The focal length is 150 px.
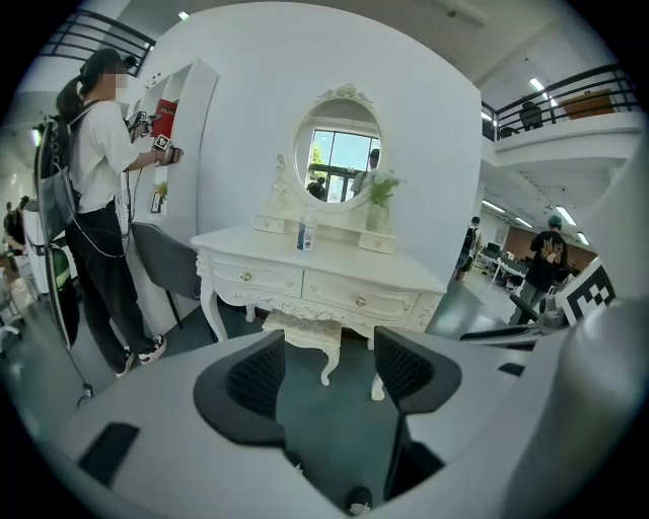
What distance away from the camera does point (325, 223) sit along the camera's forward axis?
71.8 centimetres

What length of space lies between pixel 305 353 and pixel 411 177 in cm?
125.2

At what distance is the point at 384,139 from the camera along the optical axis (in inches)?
25.58

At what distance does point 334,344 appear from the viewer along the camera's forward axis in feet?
2.01

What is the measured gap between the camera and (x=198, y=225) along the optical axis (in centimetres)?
95.1

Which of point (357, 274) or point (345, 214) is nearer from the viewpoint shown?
point (357, 274)

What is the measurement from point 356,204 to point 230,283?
68.2cm

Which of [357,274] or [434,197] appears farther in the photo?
[434,197]

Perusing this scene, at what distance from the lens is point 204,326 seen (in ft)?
2.97

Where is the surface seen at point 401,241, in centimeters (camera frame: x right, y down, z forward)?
(42.7, -8.9, 82.8)

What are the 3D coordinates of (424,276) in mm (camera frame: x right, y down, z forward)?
(367, 72, 519)

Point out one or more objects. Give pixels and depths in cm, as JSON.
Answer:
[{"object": "stool", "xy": [302, 327], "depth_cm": 63.6}]

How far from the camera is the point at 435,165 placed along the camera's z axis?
67.4 cm

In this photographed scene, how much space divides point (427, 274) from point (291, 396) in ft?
3.00

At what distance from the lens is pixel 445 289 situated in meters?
0.44

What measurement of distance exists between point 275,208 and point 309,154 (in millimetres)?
351

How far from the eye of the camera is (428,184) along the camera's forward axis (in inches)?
28.12

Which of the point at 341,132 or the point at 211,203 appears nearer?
the point at 341,132
